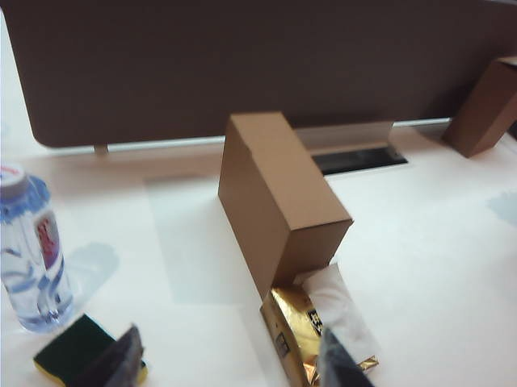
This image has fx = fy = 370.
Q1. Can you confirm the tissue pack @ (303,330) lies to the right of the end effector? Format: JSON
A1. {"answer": true}

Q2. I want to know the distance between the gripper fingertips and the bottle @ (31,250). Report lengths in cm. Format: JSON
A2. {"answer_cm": 34}

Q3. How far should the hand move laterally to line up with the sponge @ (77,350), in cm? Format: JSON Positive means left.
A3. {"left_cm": 21}

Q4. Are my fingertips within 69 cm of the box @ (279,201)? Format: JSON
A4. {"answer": true}

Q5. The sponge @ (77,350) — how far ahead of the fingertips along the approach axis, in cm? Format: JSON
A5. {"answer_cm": 21}

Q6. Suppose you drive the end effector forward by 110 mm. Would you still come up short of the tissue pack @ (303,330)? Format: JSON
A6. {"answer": true}

